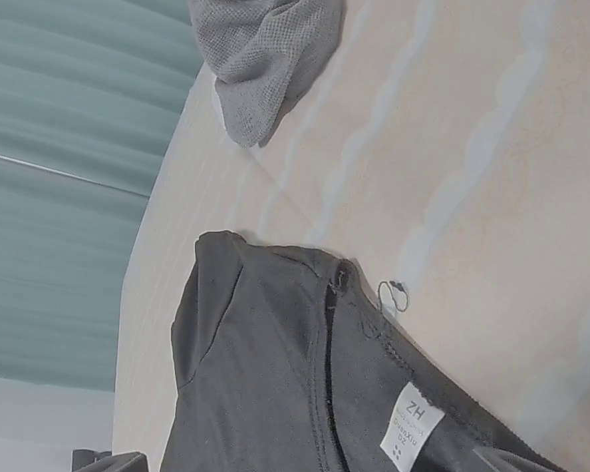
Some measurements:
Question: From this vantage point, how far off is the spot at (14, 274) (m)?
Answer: about 1.551 m

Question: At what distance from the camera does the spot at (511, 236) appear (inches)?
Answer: about 4.2 in

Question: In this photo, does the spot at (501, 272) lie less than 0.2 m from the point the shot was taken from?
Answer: yes

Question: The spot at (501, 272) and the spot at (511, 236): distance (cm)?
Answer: about 1.3 cm

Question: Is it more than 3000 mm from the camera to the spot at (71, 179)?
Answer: no

